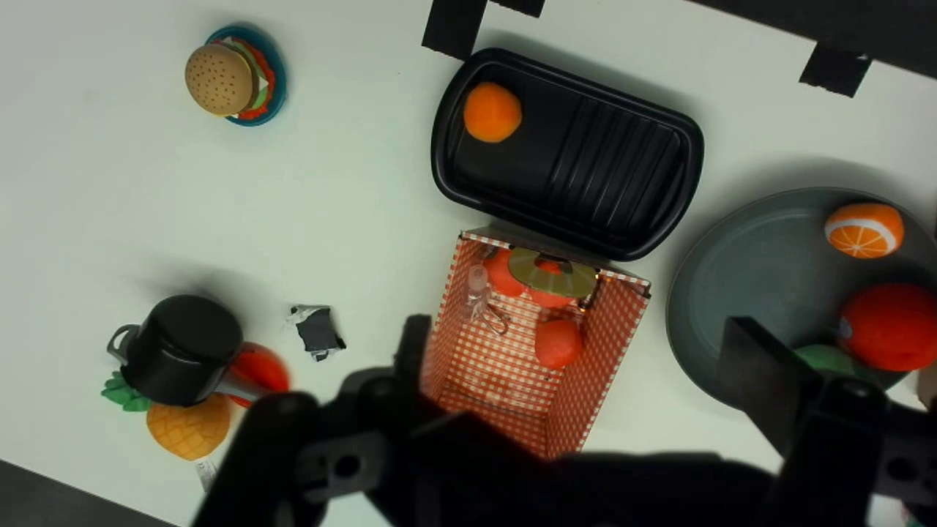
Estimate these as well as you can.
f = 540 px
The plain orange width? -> ~56 mm.
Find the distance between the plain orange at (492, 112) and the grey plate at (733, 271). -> ~295 mm.
